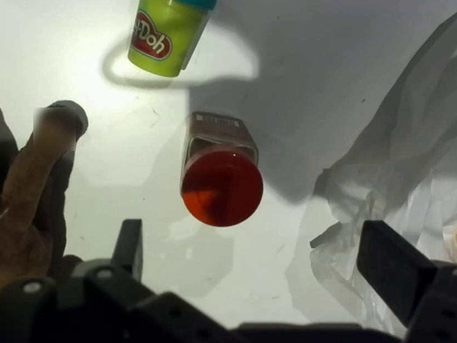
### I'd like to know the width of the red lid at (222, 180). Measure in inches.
about 1.7 in

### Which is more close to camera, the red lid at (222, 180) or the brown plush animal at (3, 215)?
the red lid

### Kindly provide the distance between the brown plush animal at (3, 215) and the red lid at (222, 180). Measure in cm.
about 14.8 cm

